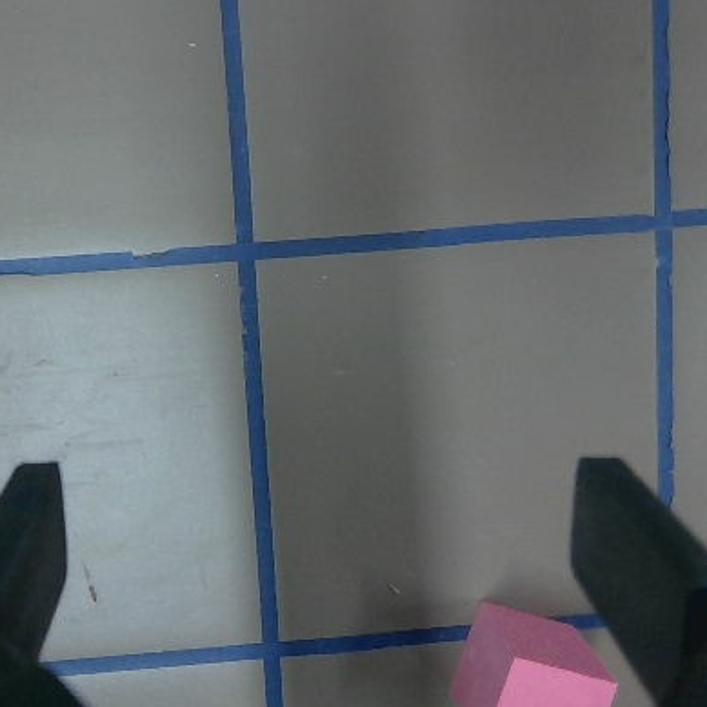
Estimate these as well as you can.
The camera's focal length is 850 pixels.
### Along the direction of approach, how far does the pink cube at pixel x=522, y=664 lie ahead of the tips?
24.6 centimeters ahead.

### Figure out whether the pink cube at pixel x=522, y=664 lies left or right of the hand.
Pretty sure it's right.

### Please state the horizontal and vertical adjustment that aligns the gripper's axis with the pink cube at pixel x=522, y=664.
Shift 12.1 centimeters to the right and 22.1 centimeters down.

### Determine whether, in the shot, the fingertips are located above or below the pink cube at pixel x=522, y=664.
The fingertips appear above the pink cube at pixel x=522, y=664 in the shot.

